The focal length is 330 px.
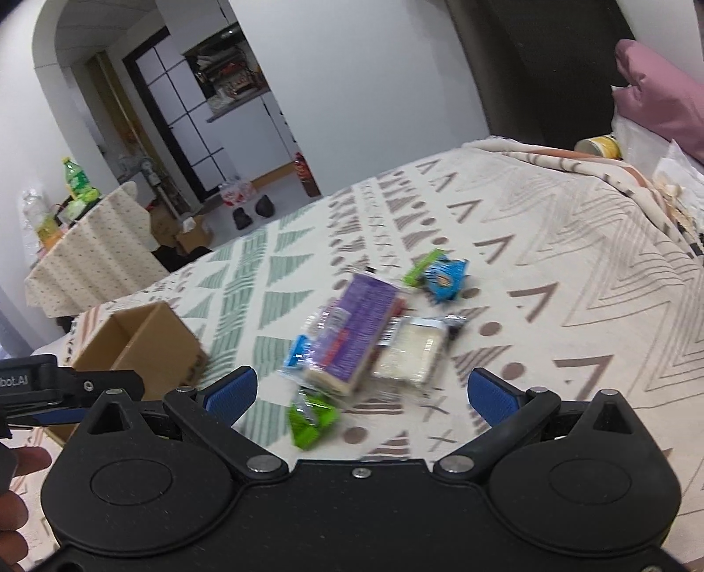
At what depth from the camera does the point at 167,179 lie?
281.7 cm

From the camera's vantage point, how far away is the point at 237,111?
2244 millimetres

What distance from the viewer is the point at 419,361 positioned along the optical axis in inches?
9.18

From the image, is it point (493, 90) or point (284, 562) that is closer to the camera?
point (284, 562)

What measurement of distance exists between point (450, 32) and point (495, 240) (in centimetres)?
134.5

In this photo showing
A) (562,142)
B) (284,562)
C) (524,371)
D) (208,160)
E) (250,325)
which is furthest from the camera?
(208,160)

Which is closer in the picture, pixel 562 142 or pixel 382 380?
pixel 382 380

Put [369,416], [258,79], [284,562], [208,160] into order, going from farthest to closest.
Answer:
[208,160] → [258,79] → [369,416] → [284,562]

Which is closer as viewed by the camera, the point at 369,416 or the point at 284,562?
the point at 284,562

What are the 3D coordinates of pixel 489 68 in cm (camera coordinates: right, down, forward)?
(22.8, -39.4, 45.9)

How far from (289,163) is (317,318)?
2.56m

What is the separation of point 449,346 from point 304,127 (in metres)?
1.37

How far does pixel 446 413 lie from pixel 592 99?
1.865 feet

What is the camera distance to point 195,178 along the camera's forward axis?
3007 millimetres

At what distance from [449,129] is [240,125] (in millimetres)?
1782

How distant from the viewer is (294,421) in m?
0.23

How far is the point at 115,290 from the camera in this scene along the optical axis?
2.771ft

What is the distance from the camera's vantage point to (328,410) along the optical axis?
0.726 ft

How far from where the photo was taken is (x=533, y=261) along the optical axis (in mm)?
276

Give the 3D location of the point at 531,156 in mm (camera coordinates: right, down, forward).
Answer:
(234, -182, 382)

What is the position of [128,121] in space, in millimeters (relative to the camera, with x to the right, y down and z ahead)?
(-2363, -1699, 2372)

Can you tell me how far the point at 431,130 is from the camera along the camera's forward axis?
4.538 ft

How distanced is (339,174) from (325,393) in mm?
1413
